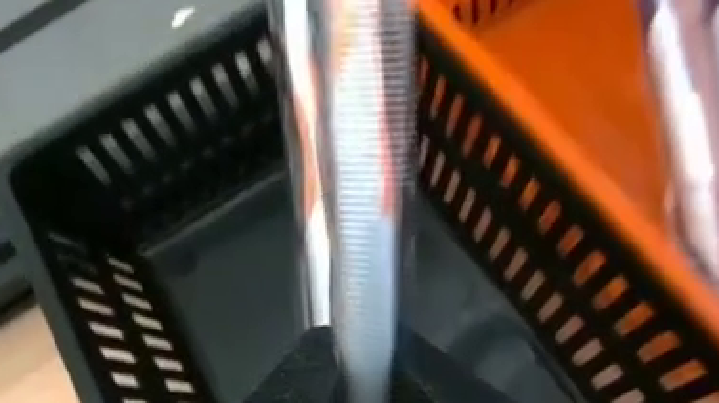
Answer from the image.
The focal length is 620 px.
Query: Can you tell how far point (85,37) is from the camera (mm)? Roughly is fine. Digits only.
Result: 1362
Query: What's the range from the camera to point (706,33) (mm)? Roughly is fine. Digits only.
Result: 155
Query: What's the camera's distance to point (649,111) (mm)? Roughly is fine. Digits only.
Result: 193
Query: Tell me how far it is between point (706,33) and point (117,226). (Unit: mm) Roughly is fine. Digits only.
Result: 158
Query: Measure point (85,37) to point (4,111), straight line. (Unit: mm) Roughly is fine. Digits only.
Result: 243
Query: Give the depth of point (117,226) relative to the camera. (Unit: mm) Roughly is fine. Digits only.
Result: 172
